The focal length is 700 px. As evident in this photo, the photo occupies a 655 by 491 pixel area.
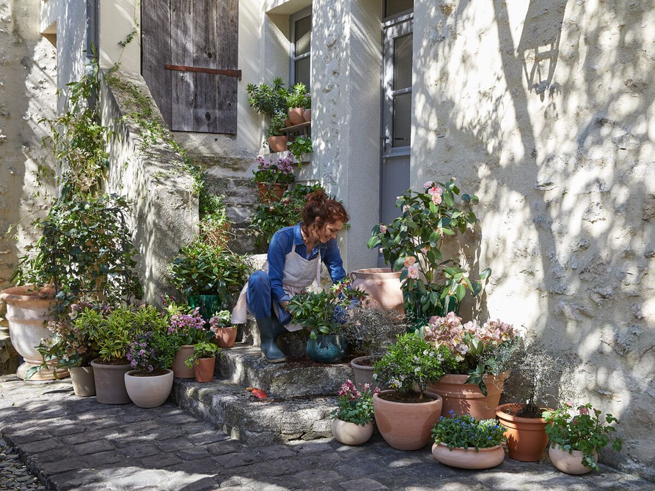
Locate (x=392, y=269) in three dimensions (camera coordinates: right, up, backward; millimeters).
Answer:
(482, -181, -5203)

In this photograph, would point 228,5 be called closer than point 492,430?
No

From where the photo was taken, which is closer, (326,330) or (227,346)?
(326,330)

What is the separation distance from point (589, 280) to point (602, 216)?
36cm

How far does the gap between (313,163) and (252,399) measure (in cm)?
303

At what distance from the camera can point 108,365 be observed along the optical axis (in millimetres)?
5207

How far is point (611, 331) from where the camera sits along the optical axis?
12.2ft

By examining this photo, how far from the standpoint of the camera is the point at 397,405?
396 cm

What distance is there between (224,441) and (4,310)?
4540 mm

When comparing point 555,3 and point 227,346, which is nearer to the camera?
point 555,3

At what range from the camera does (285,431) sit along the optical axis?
14.0 ft

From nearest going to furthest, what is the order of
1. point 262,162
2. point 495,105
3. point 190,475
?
point 190,475 < point 495,105 < point 262,162

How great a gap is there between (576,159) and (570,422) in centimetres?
145

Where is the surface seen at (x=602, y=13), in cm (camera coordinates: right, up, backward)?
(149, 126, -378)

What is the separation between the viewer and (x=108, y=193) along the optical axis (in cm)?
690

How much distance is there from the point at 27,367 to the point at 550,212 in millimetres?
4657

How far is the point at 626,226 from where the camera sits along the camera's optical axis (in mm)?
3666

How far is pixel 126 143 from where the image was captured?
6.41 m

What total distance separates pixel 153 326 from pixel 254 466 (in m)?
1.82

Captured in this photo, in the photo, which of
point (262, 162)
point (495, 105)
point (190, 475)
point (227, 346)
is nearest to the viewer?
point (190, 475)

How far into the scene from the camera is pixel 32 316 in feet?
20.0

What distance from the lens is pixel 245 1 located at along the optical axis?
7.98 metres

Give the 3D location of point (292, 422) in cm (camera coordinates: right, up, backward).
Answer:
(-22, -109, -429)
